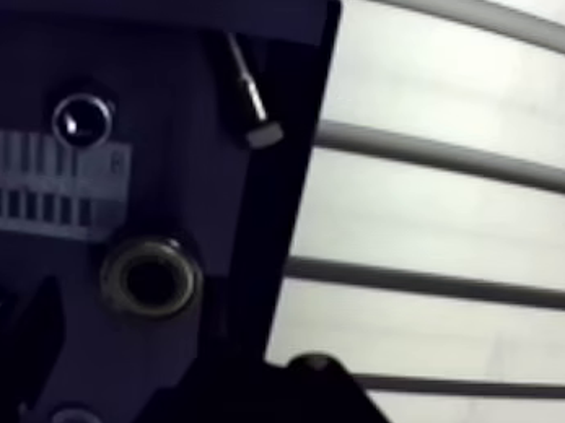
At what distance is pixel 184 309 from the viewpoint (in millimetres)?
204

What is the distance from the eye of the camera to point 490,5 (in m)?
0.191

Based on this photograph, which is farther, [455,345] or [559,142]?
[455,345]

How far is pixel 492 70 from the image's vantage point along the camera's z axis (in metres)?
0.194

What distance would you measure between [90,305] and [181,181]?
0.058 meters

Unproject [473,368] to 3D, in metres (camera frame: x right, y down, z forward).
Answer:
(0.082, 0.066, 0.251)

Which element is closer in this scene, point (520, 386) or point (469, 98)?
point (469, 98)

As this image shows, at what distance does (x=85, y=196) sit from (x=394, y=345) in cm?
13.1

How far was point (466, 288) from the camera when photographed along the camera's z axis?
0.782ft

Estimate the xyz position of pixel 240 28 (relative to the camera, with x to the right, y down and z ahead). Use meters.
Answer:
(-0.010, -0.046, 0.153)

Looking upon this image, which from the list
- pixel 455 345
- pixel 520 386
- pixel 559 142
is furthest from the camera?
pixel 520 386

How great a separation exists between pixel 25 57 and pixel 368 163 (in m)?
0.114

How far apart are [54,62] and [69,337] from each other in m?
0.102

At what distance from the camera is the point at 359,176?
207 millimetres

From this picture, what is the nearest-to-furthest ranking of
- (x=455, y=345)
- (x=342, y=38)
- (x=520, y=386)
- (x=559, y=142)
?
(x=342, y=38) → (x=559, y=142) → (x=455, y=345) → (x=520, y=386)

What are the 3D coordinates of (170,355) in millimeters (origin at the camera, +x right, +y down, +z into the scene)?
(-41, 53, 225)

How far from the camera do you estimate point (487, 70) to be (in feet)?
0.636

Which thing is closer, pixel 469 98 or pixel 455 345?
pixel 469 98

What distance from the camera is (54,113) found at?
16.9cm

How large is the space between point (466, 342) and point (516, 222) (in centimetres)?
5.6

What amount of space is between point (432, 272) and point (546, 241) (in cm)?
4.8

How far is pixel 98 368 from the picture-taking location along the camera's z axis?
0.225 meters

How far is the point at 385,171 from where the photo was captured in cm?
20.7
